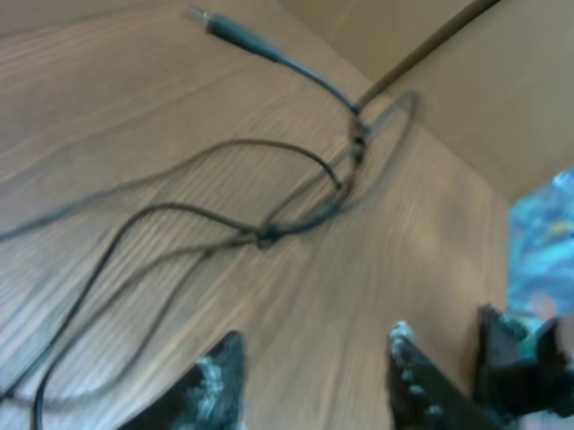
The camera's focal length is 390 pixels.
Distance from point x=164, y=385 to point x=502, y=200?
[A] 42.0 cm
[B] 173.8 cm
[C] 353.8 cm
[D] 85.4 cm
D
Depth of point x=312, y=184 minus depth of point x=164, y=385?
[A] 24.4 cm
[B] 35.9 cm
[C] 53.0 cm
A
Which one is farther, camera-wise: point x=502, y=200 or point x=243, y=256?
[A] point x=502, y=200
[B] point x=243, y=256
A
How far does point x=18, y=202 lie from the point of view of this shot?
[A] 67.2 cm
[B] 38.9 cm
B
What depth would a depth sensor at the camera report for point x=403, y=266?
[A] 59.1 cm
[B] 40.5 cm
A
